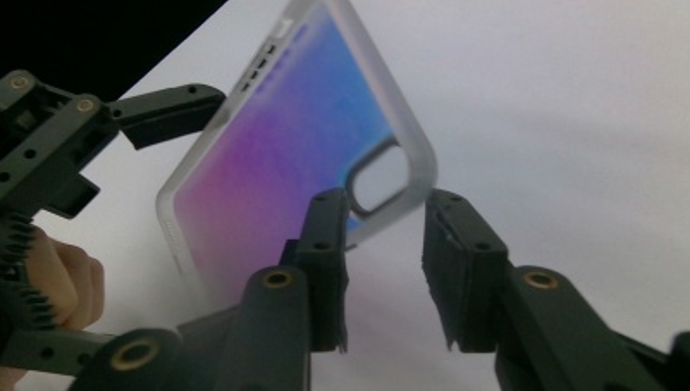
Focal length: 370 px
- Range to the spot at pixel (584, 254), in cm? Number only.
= 18.2
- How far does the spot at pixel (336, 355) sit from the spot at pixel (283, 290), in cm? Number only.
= 14.5
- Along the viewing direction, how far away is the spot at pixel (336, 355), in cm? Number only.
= 19.5
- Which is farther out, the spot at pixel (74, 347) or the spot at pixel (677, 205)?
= spot at pixel (677, 205)
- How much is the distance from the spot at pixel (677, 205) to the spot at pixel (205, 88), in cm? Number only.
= 22.6
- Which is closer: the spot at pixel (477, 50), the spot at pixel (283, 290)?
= spot at pixel (283, 290)
